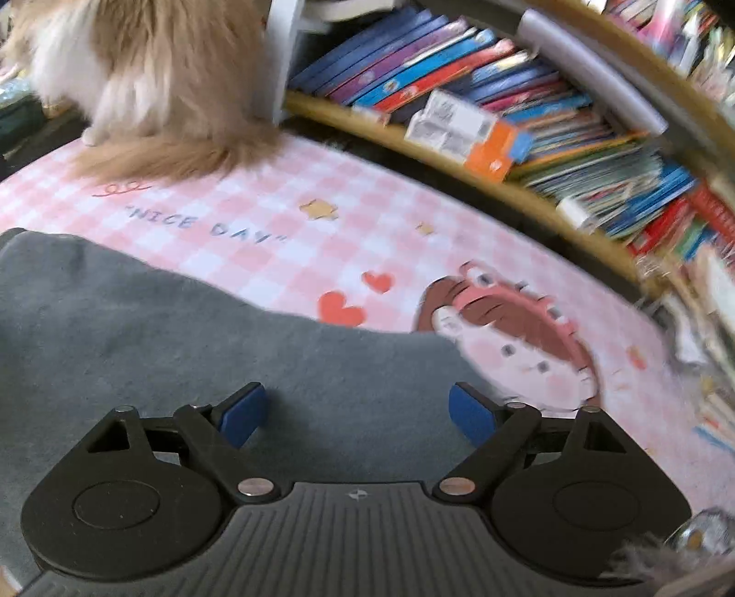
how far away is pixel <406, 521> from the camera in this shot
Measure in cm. 4.5 cm
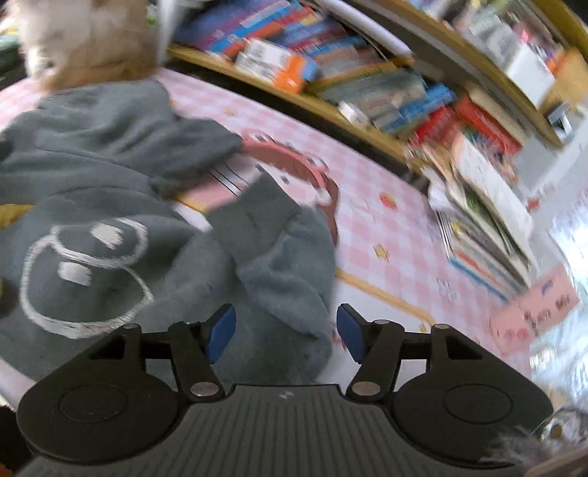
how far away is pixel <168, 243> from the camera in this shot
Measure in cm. 19.6 cm
